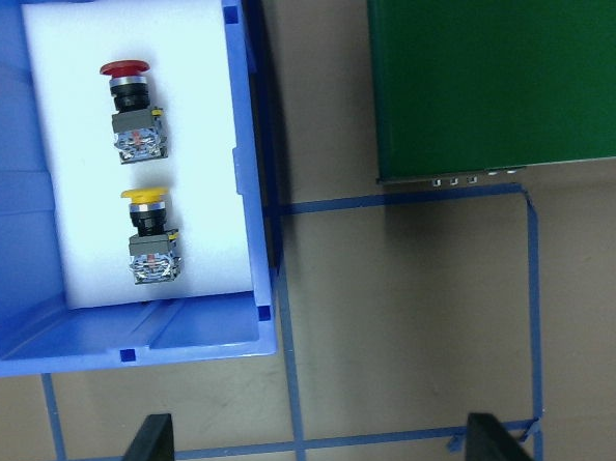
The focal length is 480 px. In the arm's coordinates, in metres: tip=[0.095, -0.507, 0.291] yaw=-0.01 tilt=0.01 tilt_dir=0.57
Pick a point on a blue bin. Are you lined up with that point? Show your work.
Blue bin: at (29, 334)
Where the gripper would land: (299, 277)
Error right in the image ≈ -0.207 m
Error up in the image ≈ -0.023 m
Image right, in the arm's axes = (cos(yaw), sin(yaw)) = (cos(-0.01), sin(-0.01)) = (1.000, -0.010)
Image up, in the arm's axes = (-sin(yaw), cos(yaw)) = (0.010, 1.000)
Move = error right · image right + error up · image up = -0.207 · (1.000, -0.010) + (-0.023) · (0.010, 1.000) = (-0.207, -0.021) m
New position = tip + move = (0.095, -0.507) + (-0.207, -0.021) = (-0.112, -0.528) m
Length of the move = √((-0.207)² + (-0.021)²) = 0.208 m
Lined up (within 0.02 m)? 0.208 ≥ 0.02, so no
